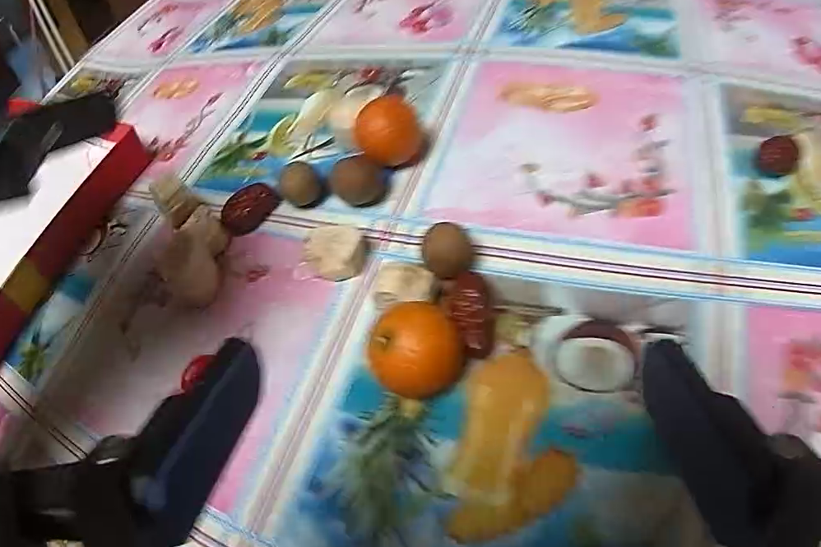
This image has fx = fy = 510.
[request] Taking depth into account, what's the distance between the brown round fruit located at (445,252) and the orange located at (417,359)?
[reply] Best guess: 47 millimetres.
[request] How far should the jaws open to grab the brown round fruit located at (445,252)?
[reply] The brown round fruit located at (445,252): about 19 millimetres.
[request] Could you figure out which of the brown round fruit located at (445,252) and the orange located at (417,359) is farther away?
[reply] That's the brown round fruit.
